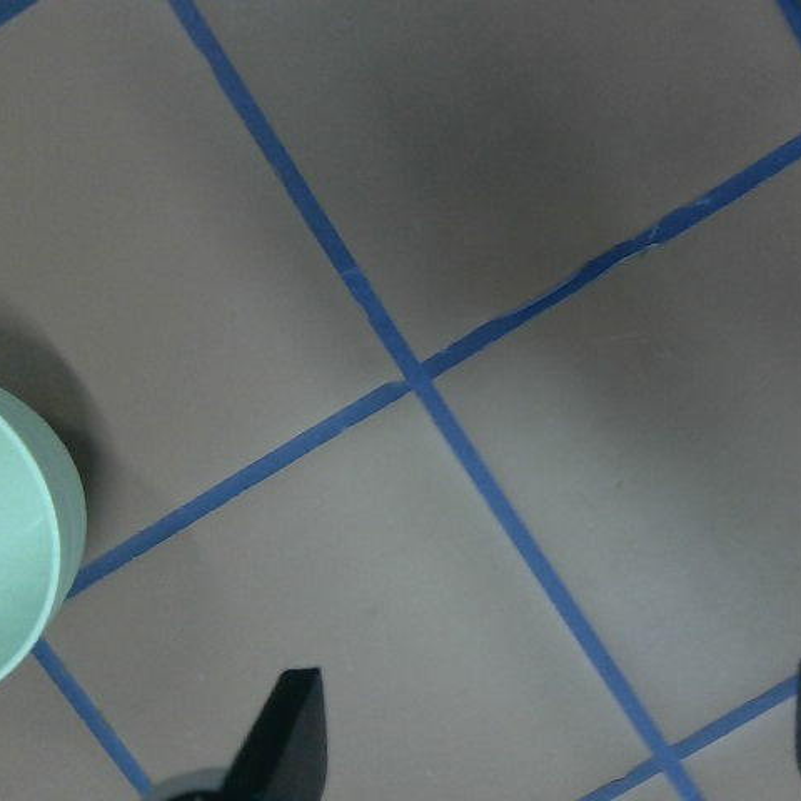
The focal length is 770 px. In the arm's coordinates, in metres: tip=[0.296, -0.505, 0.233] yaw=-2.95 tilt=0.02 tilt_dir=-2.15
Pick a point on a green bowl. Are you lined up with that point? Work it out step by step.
Green bowl: pixel (20, 504)
Where the gripper would land: (518, 474)
Gap right in the image ≈ -0.239 m
Gap up in the image ≈ -0.008 m
Image right, in the arm's axes = (cos(yaw), sin(yaw)) = (cos(-2.95), sin(-2.95)) = (-0.982, -0.190)
Image up, in the arm's axes = (-sin(yaw), cos(yaw)) = (0.190, -0.982)
Move = gap right * image right + gap up * image up = -0.239 * (-0.982, -0.190) + (-0.008) * (0.190, -0.982) = (0.233, 0.053) m
New position = tip + move = (0.296, -0.505) + (0.233, 0.053) = (0.529, -0.452) m
Distance to move = sqrt(0.233^2 + 0.053^2) = 0.239 m
Lined up (within 0.02 m)? 0.239 >= 0.02, so no
